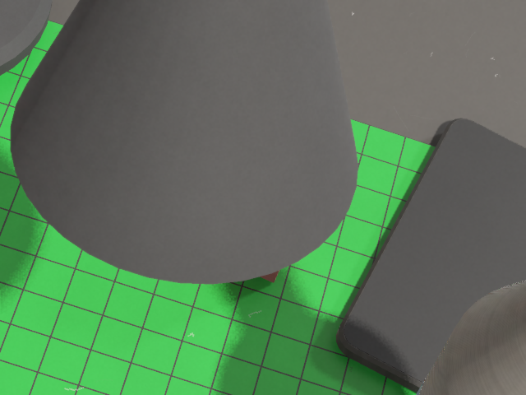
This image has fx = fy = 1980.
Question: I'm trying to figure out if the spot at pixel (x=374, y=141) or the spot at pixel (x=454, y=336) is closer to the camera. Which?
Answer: spot at pixel (x=454, y=336)

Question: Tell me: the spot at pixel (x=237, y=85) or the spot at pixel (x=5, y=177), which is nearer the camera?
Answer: spot at pixel (x=237, y=85)

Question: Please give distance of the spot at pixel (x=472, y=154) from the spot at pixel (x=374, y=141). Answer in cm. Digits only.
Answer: 4.5

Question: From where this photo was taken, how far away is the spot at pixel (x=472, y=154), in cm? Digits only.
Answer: 90.3

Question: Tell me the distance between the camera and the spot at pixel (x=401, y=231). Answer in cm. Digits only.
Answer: 87.2

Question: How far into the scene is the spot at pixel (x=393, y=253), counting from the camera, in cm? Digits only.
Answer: 86.5

